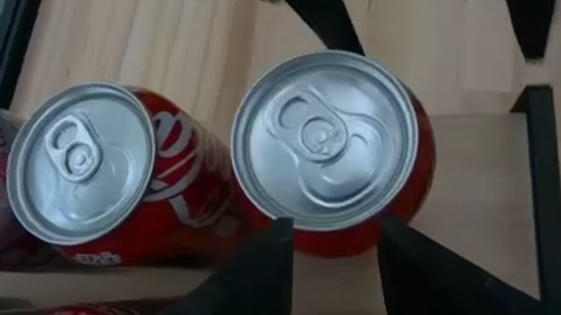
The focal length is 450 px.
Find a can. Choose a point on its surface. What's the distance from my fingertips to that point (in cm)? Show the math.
Where the fingertips would meet: at (340, 241), depth ≈ 11.0 cm
Can: at (329, 148), depth ≈ 14.0 cm
Ahead = object depth - fingertip depth = 14.0 - 11.0 = 3.0 cm
Right of the fingertips ≈ 0.0 cm
Down from the fingertips ≈ -2.4 cm
Distance = sqrt(ahead^2 + right^2 + down^2) = sqrt(3.0^2 + 0.0^2 + (-2.4)^2) = 3.8 cm
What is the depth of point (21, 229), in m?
0.161
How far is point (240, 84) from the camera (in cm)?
43.5
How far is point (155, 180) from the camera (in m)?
0.137
